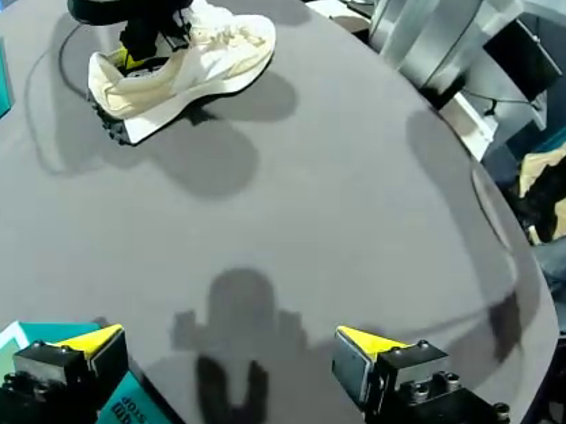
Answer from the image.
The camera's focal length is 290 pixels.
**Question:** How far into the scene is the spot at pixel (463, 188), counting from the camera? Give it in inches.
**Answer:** 16.2 in

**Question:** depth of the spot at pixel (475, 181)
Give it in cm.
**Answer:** 42.5 cm

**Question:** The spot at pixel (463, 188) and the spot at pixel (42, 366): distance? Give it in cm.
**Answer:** 52.3 cm

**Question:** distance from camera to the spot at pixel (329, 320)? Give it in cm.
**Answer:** 29.8 cm

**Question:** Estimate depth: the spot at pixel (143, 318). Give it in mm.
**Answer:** 257 mm

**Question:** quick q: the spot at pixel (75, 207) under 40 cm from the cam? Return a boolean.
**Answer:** true

